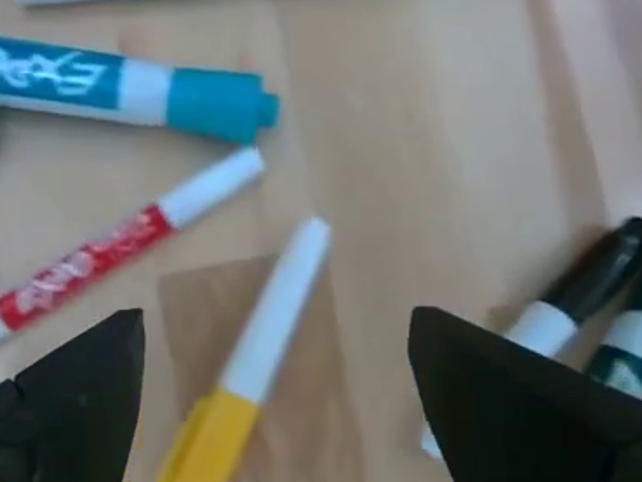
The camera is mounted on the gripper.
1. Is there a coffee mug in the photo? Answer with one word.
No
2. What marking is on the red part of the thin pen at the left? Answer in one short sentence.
It has pale, blurry lettering or designs on the red.
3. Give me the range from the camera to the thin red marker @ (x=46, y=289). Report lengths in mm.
About 132 mm.
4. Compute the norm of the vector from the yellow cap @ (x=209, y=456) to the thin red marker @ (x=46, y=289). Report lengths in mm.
About 58 mm.
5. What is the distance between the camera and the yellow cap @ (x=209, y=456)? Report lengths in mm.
About 136 mm.
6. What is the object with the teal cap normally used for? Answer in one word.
Writing
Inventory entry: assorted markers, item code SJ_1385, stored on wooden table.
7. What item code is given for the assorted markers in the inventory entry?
SJ_1385
